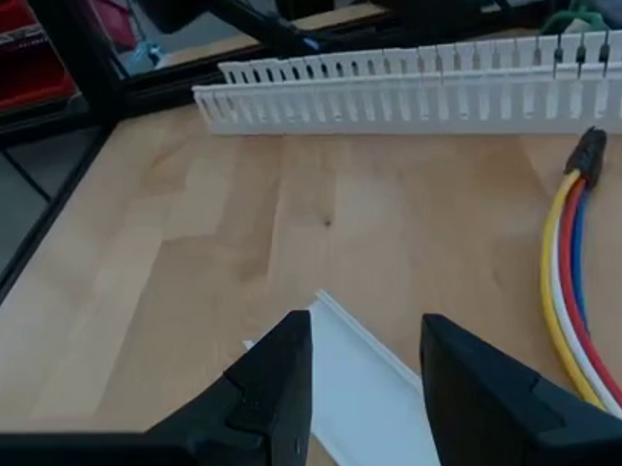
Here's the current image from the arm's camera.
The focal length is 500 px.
From the lens, pixel (x=511, y=249) is about 0.27 m away.
Pixel (x=491, y=310) sits 0.25 m from the camera.
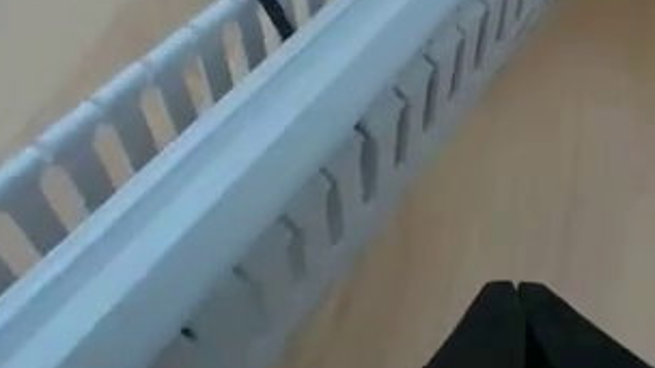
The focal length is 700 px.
From the lens, pixel (x=436, y=332) is about 0.16 m away.
Pixel (x=279, y=334) sits 0.16 m from the camera.
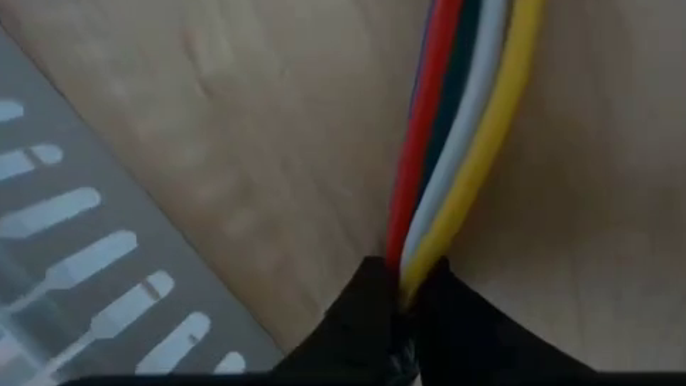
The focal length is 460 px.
From the lens, pixel (x=175, y=352) is about 0.10 m away.
Pixel (x=639, y=356) sits 0.09 m from the camera.
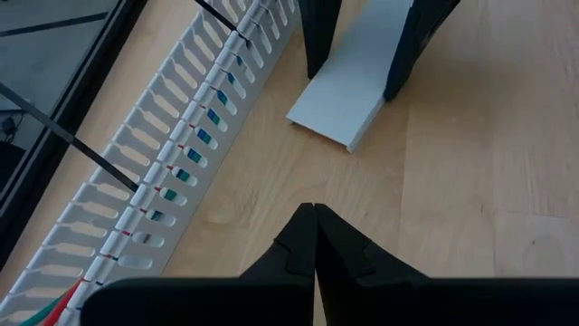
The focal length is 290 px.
From the lens, pixel (x=540, y=150) is about 0.14 m away.
Pixel (x=206, y=163) sits 0.20 m from the camera.
